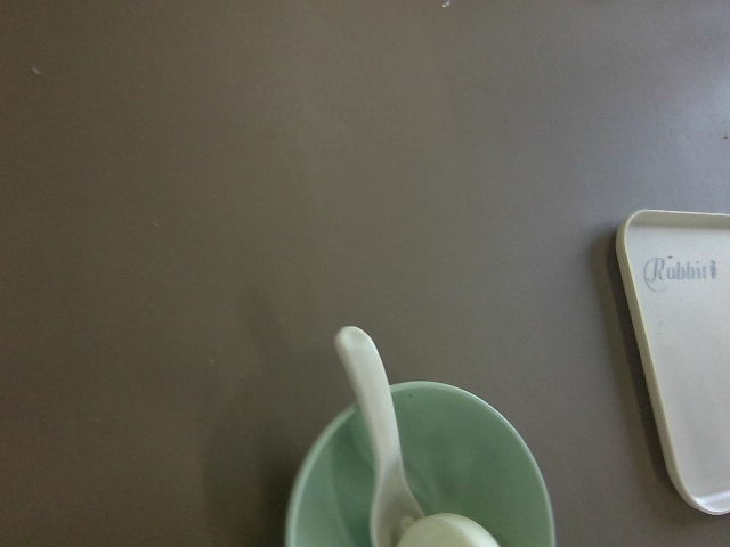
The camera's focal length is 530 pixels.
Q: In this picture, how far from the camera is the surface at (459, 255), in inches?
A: ~13.2 in.
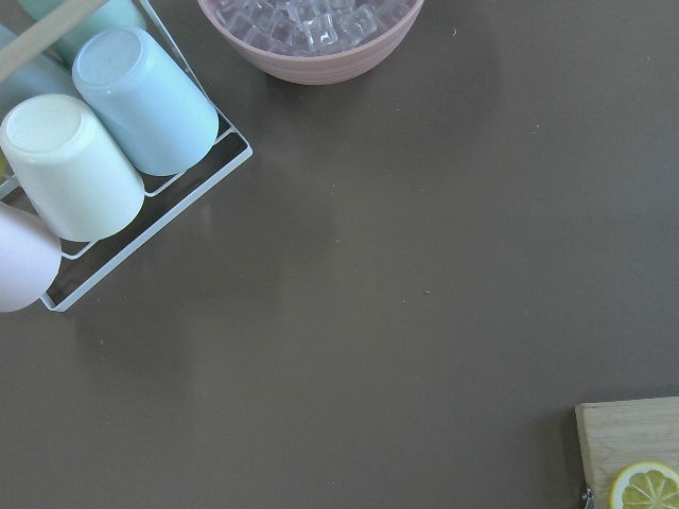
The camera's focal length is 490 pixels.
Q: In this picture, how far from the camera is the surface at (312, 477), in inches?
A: ~15.5 in.
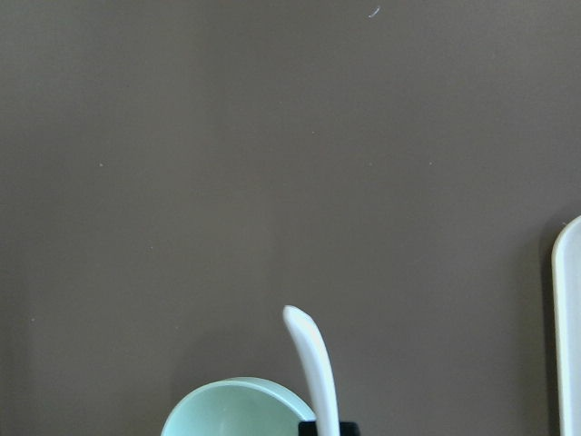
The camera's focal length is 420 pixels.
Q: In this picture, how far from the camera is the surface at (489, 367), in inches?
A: ~11.7 in.
